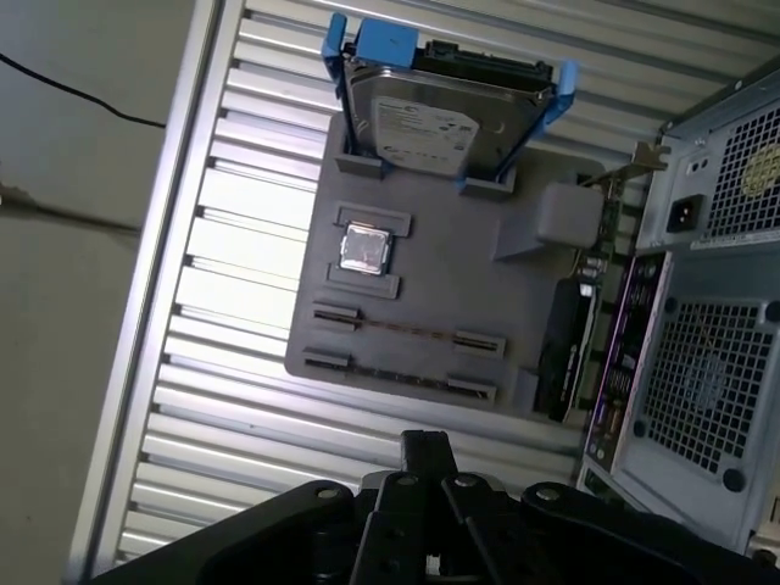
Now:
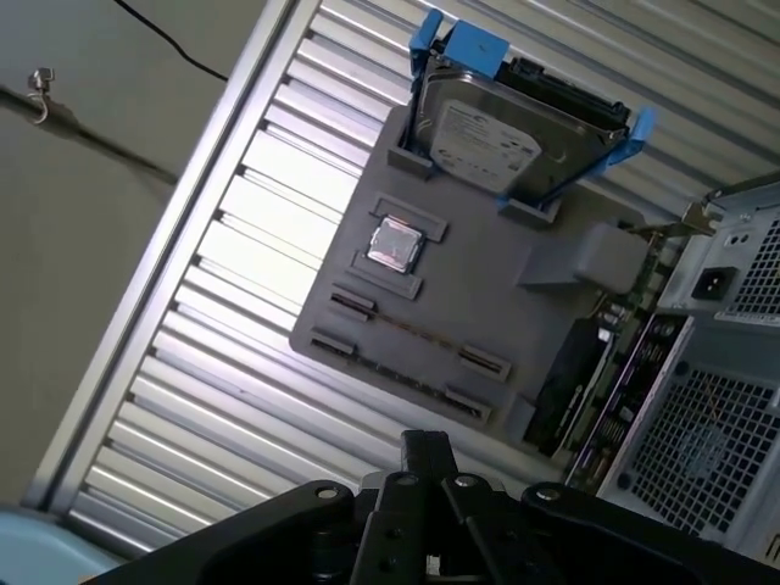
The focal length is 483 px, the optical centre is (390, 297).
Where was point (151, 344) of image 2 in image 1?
[152, 400]
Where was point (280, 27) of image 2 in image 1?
[206, 62]
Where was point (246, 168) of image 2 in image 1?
[204, 208]
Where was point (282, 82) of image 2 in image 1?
[219, 116]
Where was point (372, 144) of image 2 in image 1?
[320, 156]
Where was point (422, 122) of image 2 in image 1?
[359, 124]
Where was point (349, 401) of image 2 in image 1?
[357, 411]
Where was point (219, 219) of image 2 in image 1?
[190, 264]
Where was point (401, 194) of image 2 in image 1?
[360, 198]
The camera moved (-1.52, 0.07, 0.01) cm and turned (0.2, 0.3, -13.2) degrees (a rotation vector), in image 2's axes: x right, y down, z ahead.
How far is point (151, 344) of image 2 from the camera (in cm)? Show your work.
Same point in image 1: (152, 400)
Lens distortion: small
Without the rotation = (152, 400) rotated by (-0.2, -0.3, 13.2) degrees = (131, 344)
Disparity in x = 131 - 151 = -20 px
Pixels from centre = 131 - 390 = -259 px
Depth = (focal length * move right - pixels from centre * move ahead) / disparity = (483 * (-1.52) - (-259) * 0.01) / (-20) = (-734.16 - (-2.59)) / (-20) = -731.57 / (-20) = 36.6 cm
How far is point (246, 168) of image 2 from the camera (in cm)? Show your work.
Same point in image 1: (204, 208)
Lens distortion: small
Without the rotation = (204, 208) rotated by (-0.2, -0.3, 13.2) degrees = (226, 169)
Disparity in x = 226 - 246 = -20 px
Pixels from centre = 226 - 390 = -164 px
Depth = (focal length * move right - pixels from centre * move ahead) / disparity = (483 * (-1.52) - (-164) * 0.01) / (-20) = (-734.16 - (-1.64)) / (-20) = -732.52 / (-20) = 36.6 cm
